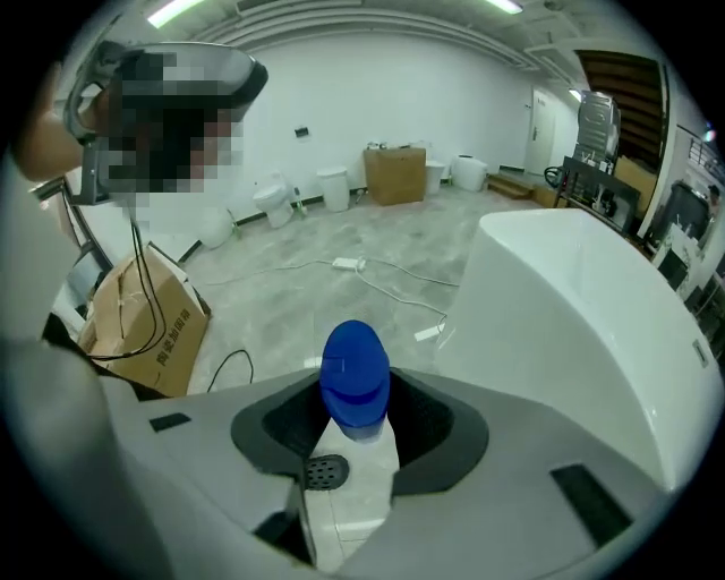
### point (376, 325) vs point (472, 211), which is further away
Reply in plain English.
Of point (376, 325) and point (472, 211), the one farther from the camera is point (472, 211).

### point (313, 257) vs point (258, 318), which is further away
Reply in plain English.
Of point (313, 257) and point (258, 318), the one farther from the camera is point (313, 257).

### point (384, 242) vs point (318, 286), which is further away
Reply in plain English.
Of point (384, 242) and point (318, 286), the one farther from the camera is point (384, 242).

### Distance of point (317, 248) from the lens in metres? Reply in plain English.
The z-distance from the camera to point (317, 248) is 1.42 metres.

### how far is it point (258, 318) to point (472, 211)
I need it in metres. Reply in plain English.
As the crow flies, point (258, 318) to point (472, 211) is 2.30 metres.

